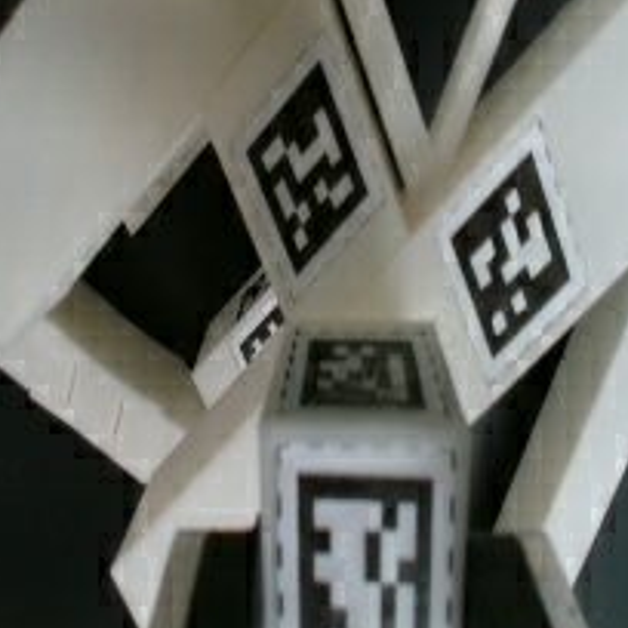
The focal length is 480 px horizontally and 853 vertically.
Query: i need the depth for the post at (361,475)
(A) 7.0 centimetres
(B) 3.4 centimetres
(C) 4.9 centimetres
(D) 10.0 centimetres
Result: A
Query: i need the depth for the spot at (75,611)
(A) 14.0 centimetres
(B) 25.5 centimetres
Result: B
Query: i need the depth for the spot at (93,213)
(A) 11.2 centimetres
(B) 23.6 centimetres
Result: A
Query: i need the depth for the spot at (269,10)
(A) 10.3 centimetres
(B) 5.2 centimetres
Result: A
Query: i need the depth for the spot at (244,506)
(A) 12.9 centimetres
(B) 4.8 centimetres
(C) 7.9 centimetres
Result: A
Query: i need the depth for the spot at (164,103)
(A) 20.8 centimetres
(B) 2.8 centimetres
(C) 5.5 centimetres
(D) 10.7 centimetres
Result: D
